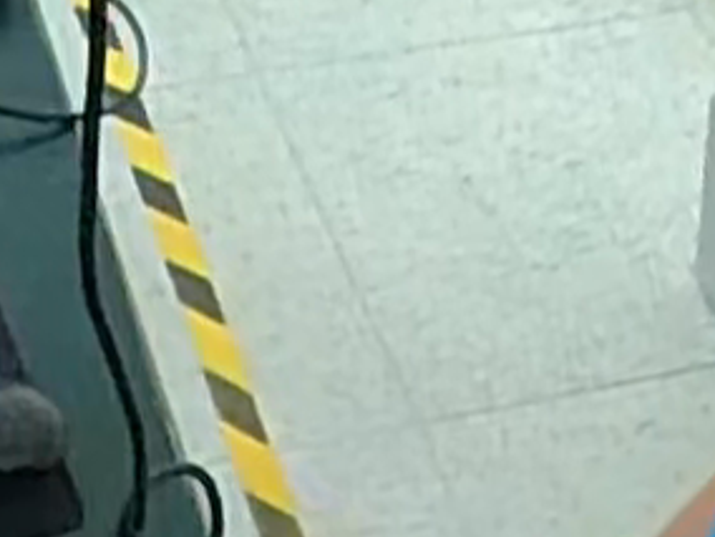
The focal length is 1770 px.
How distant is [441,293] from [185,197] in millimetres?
291

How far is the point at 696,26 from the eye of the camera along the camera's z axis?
2.306 meters

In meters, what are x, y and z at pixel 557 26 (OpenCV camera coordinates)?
(0.255, -0.309, 2.265)

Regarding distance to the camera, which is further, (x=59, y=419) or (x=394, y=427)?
(x=394, y=427)

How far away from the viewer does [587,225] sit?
1.995 metres

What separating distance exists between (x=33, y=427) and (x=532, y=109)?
4.690 feet

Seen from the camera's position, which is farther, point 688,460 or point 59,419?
point 688,460

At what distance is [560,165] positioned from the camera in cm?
206.8

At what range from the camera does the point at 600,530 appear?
172.4cm

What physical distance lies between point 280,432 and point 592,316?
381mm

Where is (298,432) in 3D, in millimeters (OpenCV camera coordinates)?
(-57, 157, 1721)

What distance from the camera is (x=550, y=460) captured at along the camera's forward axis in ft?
5.733

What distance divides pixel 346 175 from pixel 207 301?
275mm

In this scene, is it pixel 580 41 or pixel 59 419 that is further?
pixel 580 41

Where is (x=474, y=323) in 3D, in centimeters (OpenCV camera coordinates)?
(12.1, 5.7, 186.0)

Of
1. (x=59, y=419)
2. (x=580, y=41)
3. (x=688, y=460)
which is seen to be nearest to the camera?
(x=59, y=419)

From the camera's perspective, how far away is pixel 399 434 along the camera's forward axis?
5.725 ft

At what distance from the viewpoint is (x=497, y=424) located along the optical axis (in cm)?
177.4

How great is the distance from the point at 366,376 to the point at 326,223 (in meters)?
0.225

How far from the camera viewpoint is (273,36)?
2.133 metres

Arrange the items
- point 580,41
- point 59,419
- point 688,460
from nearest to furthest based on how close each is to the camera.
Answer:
point 59,419
point 688,460
point 580,41

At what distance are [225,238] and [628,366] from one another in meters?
0.437

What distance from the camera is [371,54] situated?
215.4cm
